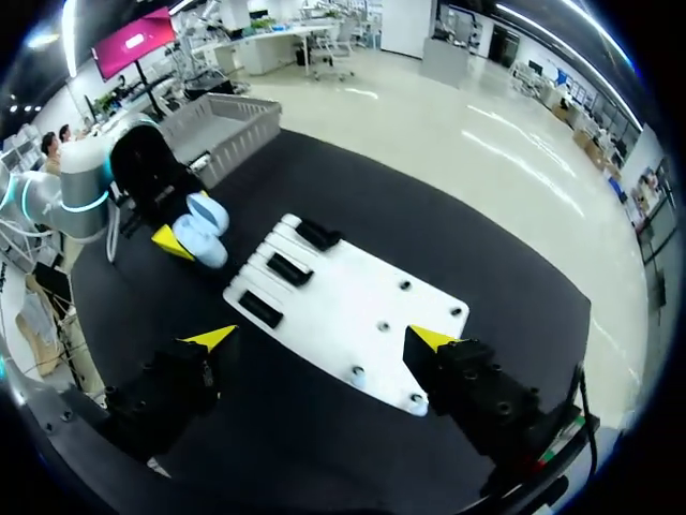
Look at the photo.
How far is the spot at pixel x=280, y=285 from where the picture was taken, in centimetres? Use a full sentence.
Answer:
As far as I can tell, the spot at pixel x=280, y=285 is 28.3 centimetres from the camera.
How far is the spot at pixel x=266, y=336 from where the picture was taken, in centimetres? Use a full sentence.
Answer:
As far as I can tell, the spot at pixel x=266, y=336 is 25.5 centimetres from the camera.
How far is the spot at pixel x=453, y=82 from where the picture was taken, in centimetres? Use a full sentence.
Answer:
As far as I can tell, the spot at pixel x=453, y=82 is 252.2 centimetres from the camera.
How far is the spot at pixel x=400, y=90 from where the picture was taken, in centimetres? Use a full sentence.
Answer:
As far as I can tell, the spot at pixel x=400, y=90 is 218.5 centimetres from the camera.
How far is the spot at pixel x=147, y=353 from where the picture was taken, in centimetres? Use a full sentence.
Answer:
As far as I can tell, the spot at pixel x=147, y=353 is 23.4 centimetres from the camera.
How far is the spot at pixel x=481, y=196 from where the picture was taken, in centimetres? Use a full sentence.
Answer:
As far as I can tell, the spot at pixel x=481, y=196 is 131.2 centimetres from the camera.
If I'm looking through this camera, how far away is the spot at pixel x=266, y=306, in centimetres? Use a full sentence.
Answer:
The camera is separated from the spot at pixel x=266, y=306 by 25.2 centimetres.
